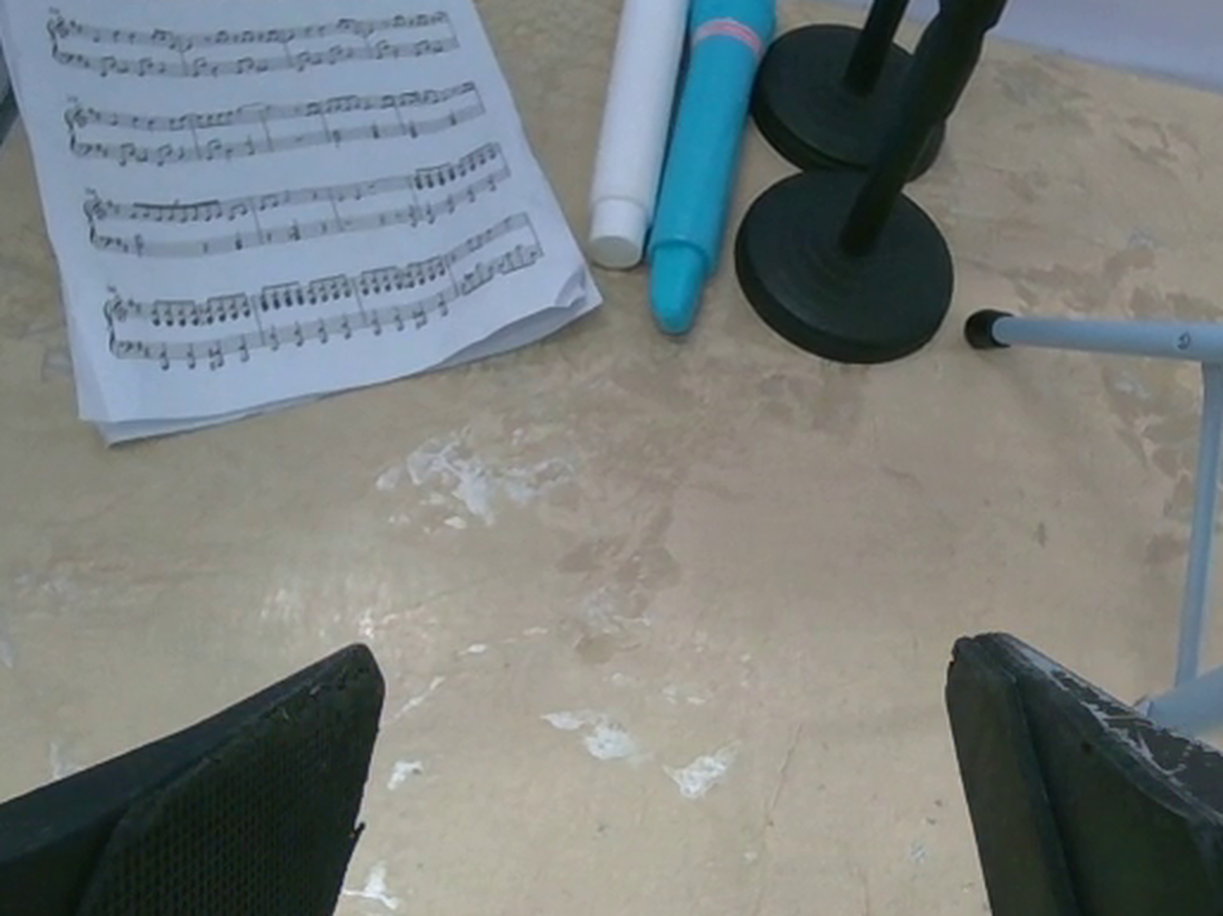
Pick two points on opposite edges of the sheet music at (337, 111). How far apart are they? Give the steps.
Real span ≈ 20.7 cm
Endpoints: (38, 176), (501, 76)
Span in the image = √((501 − 38)² + (176 − 76)²) = 474 px
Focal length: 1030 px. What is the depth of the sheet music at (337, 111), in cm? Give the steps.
Distance from the camera = focal length × real span ÷ span in the image = 1030 × 20.7 ÷ 474 = 45.0 cm
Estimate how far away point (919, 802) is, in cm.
39.5
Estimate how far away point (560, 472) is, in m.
0.426
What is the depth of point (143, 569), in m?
0.371
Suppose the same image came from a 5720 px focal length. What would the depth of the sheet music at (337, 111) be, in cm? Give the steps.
Distance from the camera = focal length × real span ÷ span in the image = 5720 × 20.7 ÷ 474 = 249.8 cm
